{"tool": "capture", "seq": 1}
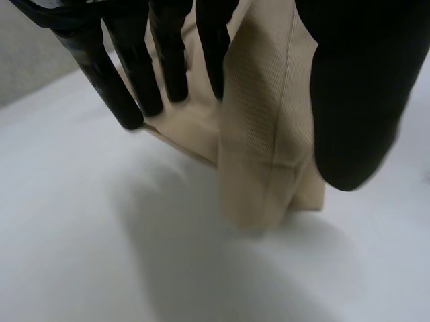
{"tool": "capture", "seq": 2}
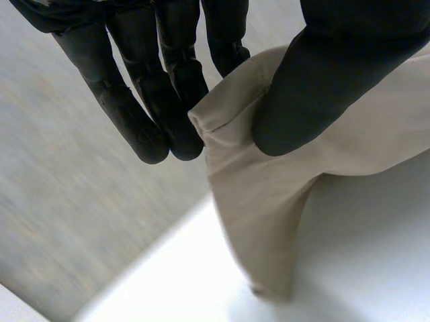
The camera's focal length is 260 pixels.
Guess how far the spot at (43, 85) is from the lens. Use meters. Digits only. 0.519
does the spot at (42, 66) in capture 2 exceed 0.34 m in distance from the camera Yep.
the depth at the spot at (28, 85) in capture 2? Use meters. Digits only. 0.511
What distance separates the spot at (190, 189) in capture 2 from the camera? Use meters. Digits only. 0.635
